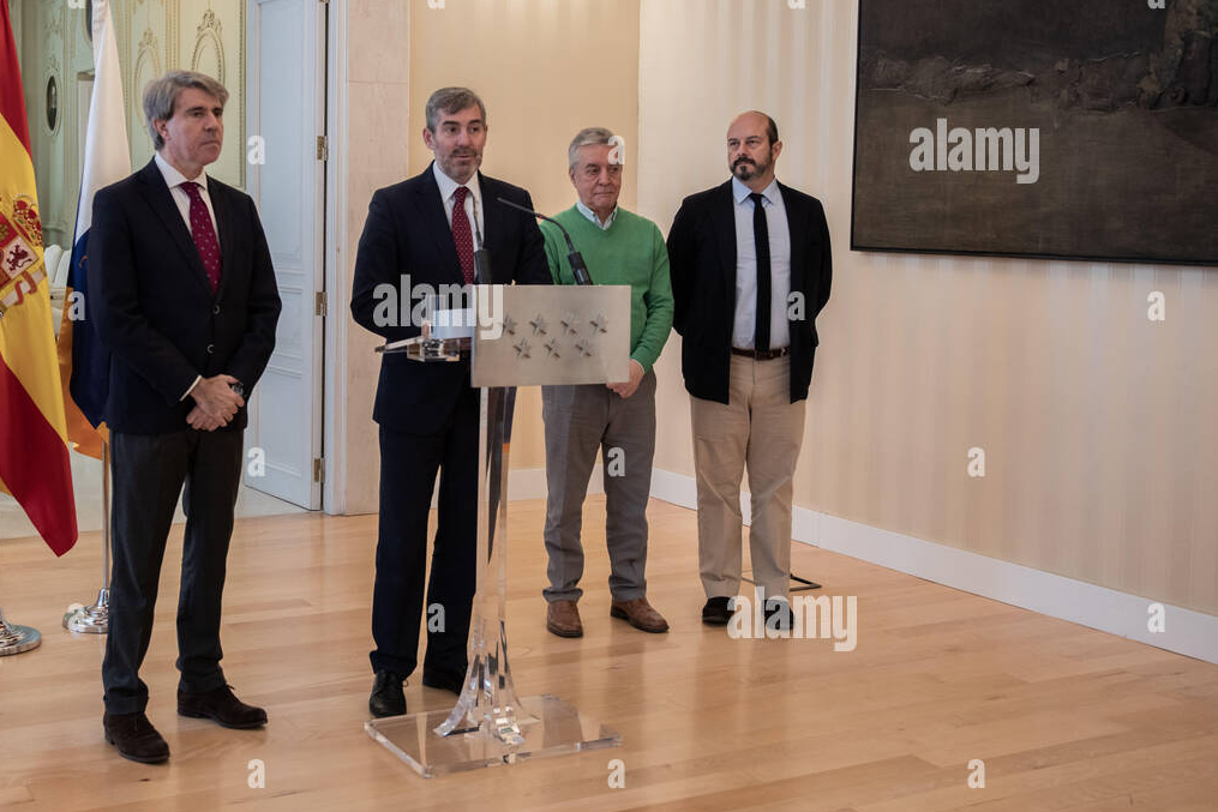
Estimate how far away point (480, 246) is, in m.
3.381
